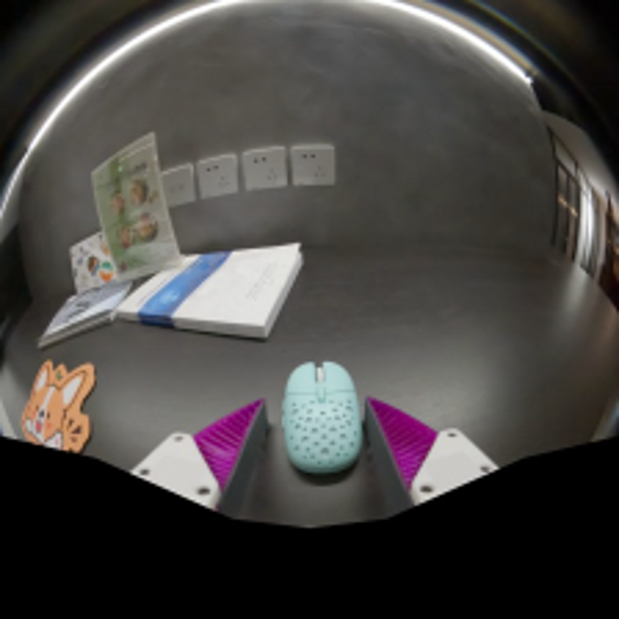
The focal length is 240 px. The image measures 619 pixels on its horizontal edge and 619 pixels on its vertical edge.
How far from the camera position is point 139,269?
0.45 meters

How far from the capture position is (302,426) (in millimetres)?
153

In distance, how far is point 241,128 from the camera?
38.2 centimetres

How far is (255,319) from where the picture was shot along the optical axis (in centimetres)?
28.2

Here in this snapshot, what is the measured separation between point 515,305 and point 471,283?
0.10 m

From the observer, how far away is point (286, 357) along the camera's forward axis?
0.26 meters

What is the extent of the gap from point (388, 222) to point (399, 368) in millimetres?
398

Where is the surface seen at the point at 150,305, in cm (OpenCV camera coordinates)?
(-25.2, -0.5, 32.2)

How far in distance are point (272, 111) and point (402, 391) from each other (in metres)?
0.54

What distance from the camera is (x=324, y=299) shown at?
1.153ft

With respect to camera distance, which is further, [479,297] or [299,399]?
[479,297]

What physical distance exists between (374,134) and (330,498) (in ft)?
1.94

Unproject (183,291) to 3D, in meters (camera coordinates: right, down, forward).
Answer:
(-0.202, -0.028, 0.350)

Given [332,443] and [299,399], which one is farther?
[299,399]

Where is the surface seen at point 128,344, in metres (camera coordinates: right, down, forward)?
(-0.270, 0.053, 0.281)

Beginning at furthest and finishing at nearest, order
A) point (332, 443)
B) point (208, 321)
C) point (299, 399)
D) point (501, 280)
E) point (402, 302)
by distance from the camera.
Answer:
1. point (501, 280)
2. point (402, 302)
3. point (208, 321)
4. point (299, 399)
5. point (332, 443)

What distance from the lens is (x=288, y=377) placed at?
23.4 centimetres

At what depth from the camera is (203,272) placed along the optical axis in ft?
1.33

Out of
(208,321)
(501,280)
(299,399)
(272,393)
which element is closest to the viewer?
(299,399)

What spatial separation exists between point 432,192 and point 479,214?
17.6cm

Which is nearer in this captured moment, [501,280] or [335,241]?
[501,280]

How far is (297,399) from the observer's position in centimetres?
17.7

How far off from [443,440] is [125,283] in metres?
0.62
